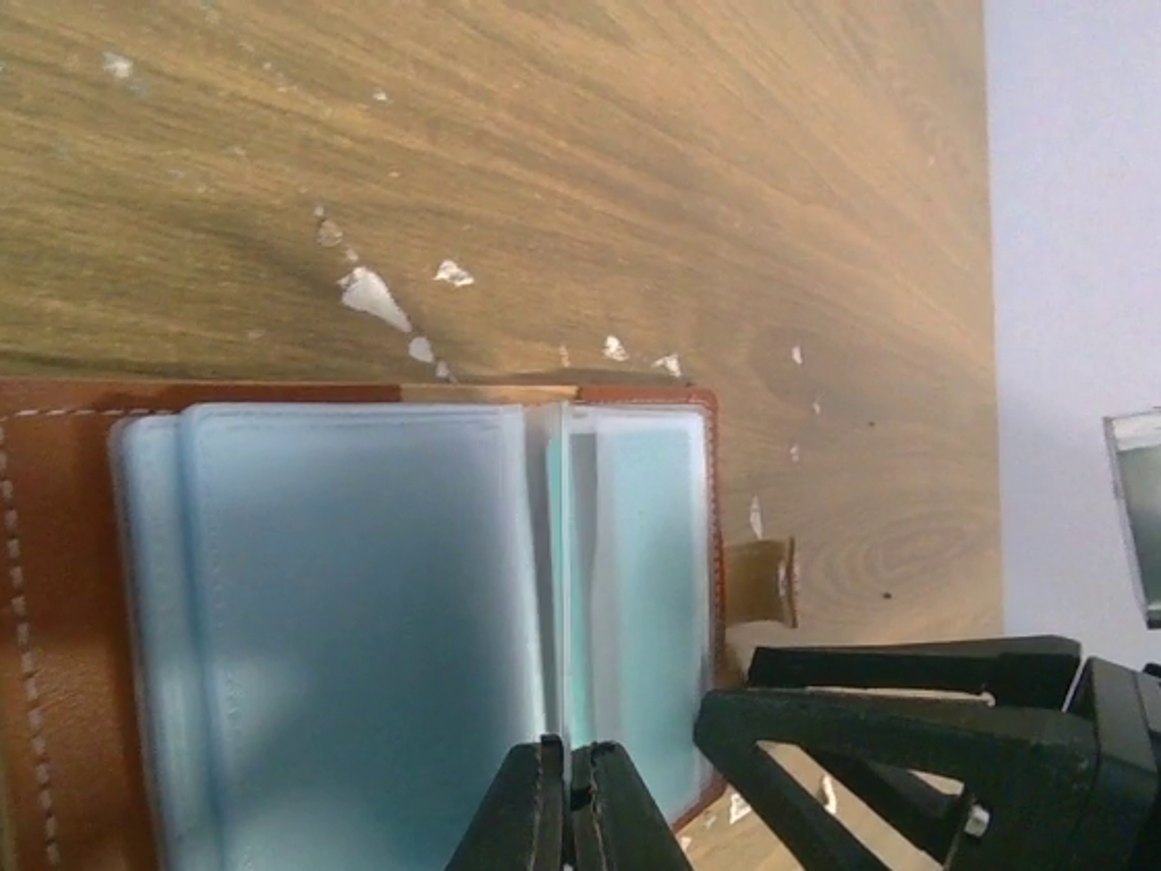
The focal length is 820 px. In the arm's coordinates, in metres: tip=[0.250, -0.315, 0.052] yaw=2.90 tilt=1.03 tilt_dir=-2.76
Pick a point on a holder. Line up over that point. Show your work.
Holder: at (30, 687)
Where the gripper would land: (383, 760)
Error right in the image ≈ -0.043 m
Error up in the image ≈ 0.015 m
Image right, in the arm's axes = (cos(yaw), sin(yaw)) = (cos(2.90), sin(2.90)) = (-0.971, 0.239)
Image up, in the arm's axes = (-sin(yaw), cos(yaw)) = (-0.239, -0.971)
Move = error right × image right + error up × image up = -0.043 × (-0.971, 0.239) + 0.015 × (-0.239, -0.971) = (0.038, -0.025) m
New position = tip + move = (0.250, -0.315) + (0.038, -0.025) = (0.288, -0.340) m
Length of the move = √(0.038² + (-0.025)²) = 0.045 m
Lined up before the move (within 0.02 m)? 0.045 ≥ 0.02, so no
